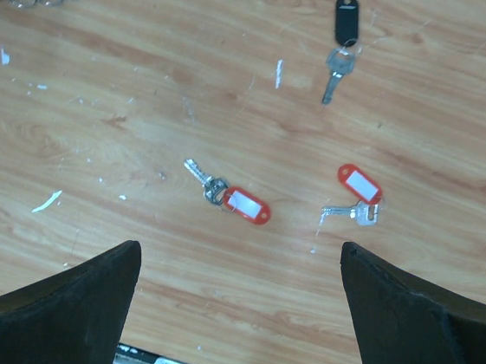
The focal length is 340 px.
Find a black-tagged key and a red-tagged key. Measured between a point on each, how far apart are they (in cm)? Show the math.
Black-tagged key: pixel (349, 13), depth ≈ 30.9 cm
Red-tagged key: pixel (352, 177), depth ≈ 32.1 cm
Difference across the image ≈ 15.0 cm
Depth difference = 32.1 − 30.9 = 1.2 cm
Straight-line distance = √(difference across the image² + depth difference²) = √(15.0² + 1.2²) = 15.0 cm
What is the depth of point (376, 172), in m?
0.32
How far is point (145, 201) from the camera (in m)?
0.32
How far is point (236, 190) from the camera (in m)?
0.32
